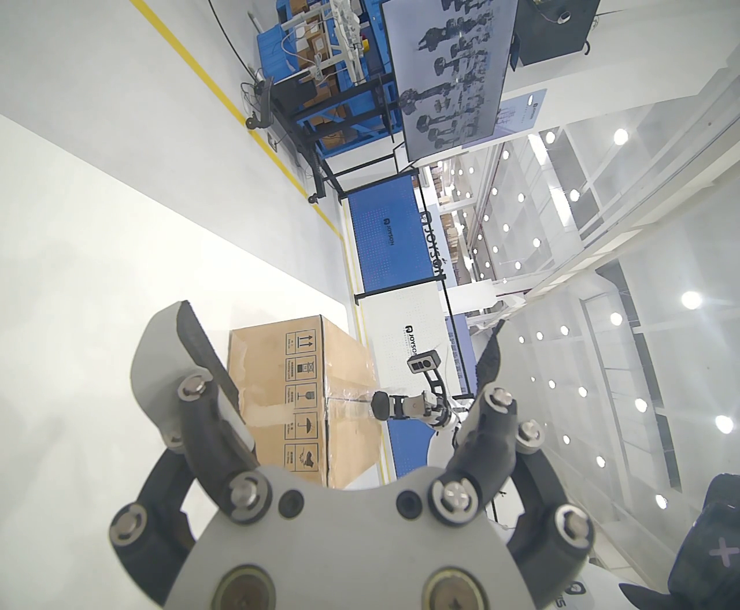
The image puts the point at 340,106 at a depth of 2.52 m.
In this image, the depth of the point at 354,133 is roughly 2.86 m.
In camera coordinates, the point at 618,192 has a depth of 3.48 m.
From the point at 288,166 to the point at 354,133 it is 0.95 m.
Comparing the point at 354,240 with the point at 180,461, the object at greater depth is the point at 354,240.
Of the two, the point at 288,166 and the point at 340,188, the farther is the point at 340,188.
